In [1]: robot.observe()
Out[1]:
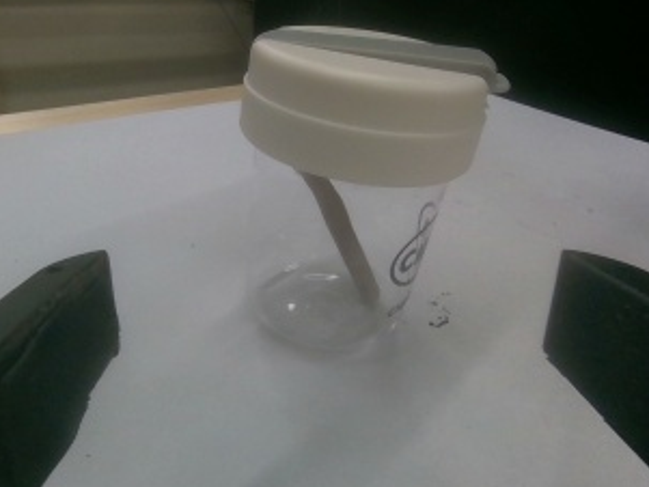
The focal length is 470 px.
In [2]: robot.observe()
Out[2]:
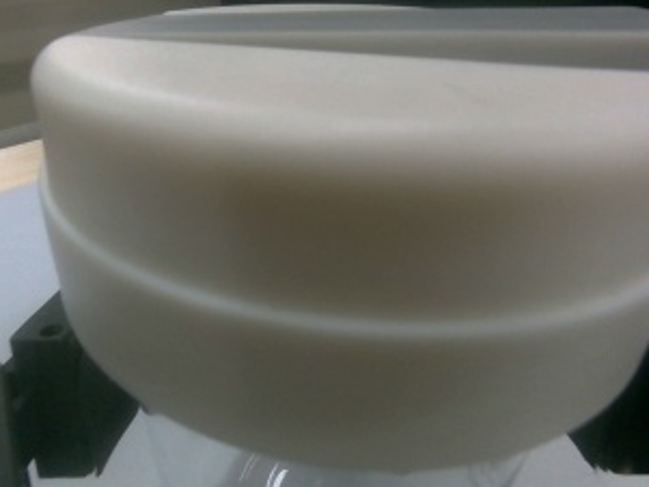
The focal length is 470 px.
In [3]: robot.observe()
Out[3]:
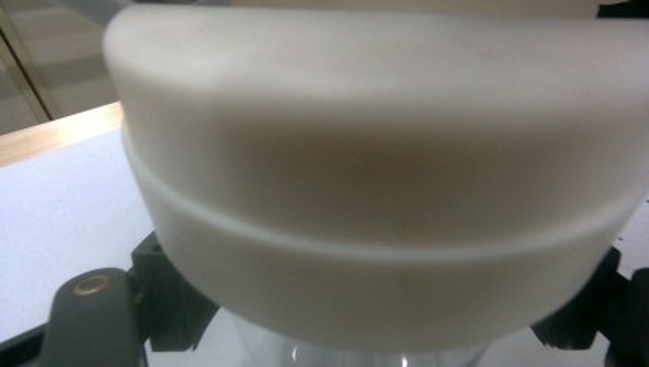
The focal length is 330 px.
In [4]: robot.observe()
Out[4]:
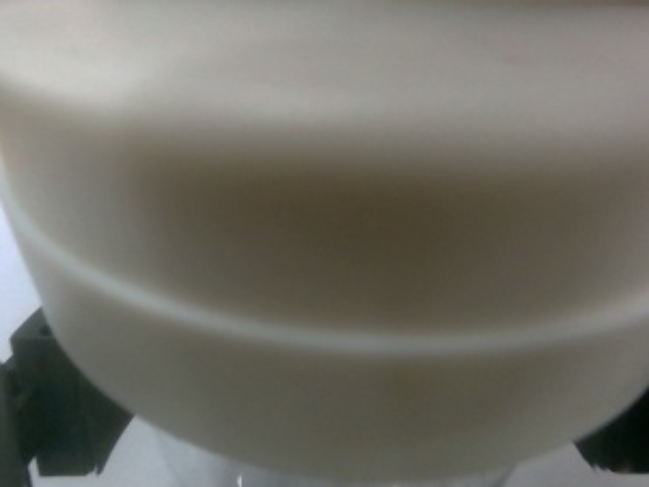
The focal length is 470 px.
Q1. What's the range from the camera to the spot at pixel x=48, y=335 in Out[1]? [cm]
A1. Looks like 6.5 cm.

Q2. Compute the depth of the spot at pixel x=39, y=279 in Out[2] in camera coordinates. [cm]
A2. That's 19.7 cm.

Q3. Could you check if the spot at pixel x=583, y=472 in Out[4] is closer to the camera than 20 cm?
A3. Yes.

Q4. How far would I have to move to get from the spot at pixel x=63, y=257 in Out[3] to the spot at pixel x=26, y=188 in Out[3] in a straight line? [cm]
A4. I get 7.0 cm.

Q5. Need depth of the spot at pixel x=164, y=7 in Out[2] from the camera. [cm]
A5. Looks like 136.5 cm.

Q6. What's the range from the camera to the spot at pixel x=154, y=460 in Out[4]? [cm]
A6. 10.9 cm or so.

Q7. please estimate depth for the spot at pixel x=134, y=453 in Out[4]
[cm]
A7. About 11.1 cm.

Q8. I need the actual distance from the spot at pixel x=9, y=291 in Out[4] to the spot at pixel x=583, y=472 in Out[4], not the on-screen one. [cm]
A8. Close to 19.1 cm.

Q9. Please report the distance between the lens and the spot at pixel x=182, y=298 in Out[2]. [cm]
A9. 5.5 cm.

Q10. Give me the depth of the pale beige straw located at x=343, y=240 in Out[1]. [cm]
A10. About 15.4 cm from the camera.

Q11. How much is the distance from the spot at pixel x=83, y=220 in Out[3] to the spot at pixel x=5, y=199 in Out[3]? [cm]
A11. Just about 5.3 cm.

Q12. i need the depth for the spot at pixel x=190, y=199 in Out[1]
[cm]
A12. The spot at pixel x=190, y=199 in Out[1] sits about 28.3 cm away.

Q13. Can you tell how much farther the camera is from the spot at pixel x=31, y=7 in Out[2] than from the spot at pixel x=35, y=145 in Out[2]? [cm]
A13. Close to 79.3 cm.

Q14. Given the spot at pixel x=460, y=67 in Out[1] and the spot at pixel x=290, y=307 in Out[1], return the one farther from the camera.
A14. The spot at pixel x=290, y=307 in Out[1] is the more distant one.

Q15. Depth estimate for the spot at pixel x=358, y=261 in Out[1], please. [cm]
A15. Somewhere near 16.1 cm.

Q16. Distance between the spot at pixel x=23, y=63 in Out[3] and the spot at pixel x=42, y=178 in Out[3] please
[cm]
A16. That's roughly 117.0 cm.

